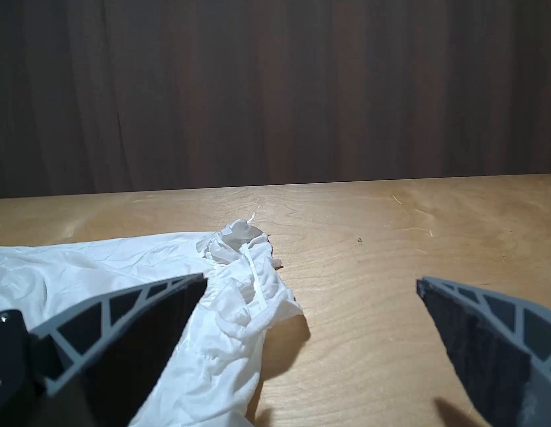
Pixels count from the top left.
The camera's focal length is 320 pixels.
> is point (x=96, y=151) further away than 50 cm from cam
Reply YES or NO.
YES.
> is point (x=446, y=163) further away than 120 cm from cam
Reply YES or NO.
NO.
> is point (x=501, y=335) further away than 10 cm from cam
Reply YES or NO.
NO.
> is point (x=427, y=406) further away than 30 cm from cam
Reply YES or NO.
NO.
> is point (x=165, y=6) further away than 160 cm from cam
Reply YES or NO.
NO.
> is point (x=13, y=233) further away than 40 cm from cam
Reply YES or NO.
NO.
